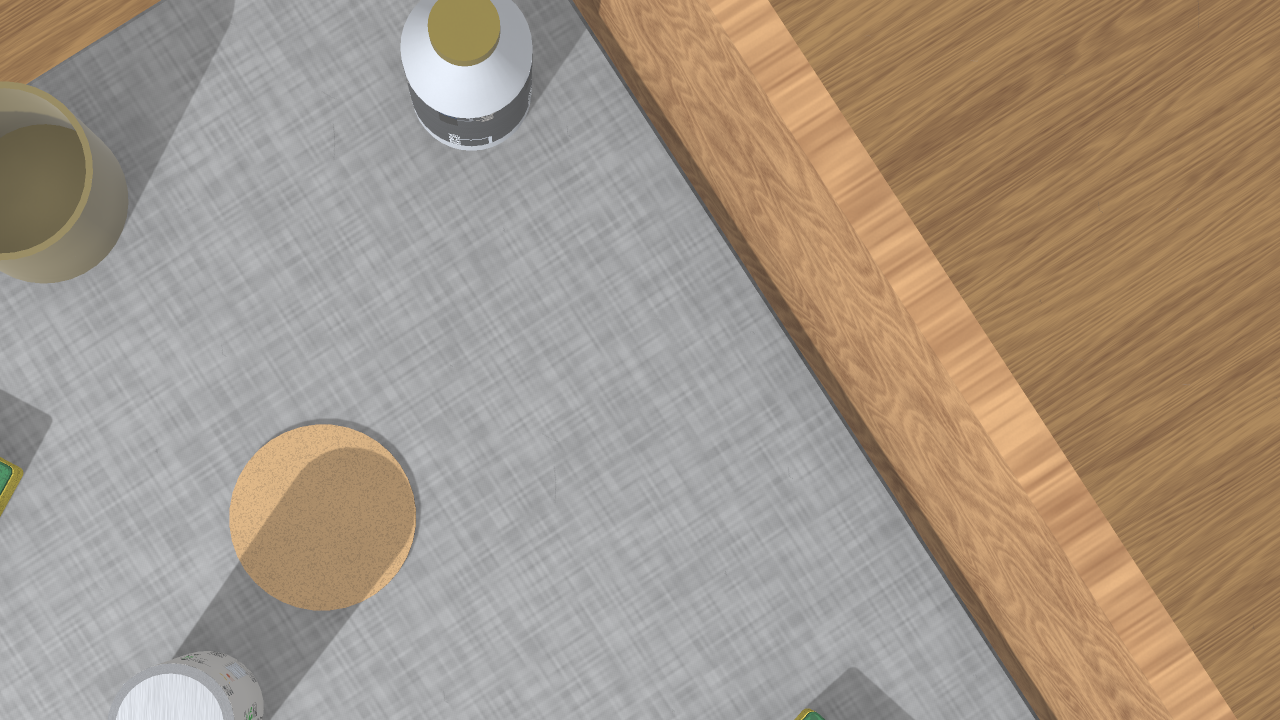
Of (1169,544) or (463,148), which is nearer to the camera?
(463,148)

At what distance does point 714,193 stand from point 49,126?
1.036 feet

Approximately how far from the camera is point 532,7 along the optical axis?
1.278 metres

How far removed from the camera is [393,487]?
1256mm

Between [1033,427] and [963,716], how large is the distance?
29.7 cm

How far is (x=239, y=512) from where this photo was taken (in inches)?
49.30

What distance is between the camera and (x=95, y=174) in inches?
45.92

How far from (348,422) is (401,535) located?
0.193 ft

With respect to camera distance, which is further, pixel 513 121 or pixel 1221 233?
pixel 1221 233

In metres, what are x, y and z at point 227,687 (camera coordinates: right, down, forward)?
(-0.175, 0.139, 1.139)

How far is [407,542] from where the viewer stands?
1.255 metres

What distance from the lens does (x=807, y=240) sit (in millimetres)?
1120

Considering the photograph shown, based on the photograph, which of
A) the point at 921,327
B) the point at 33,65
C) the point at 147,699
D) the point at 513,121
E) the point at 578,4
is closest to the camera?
the point at 921,327

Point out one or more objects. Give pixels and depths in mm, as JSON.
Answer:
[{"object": "bottle", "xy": [468, 70], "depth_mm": 1132}]

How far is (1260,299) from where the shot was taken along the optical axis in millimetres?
1983

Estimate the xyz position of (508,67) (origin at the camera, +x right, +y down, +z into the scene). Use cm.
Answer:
(-5.6, -12.5, 114.6)

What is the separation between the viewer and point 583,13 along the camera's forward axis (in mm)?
1339

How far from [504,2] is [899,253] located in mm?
243
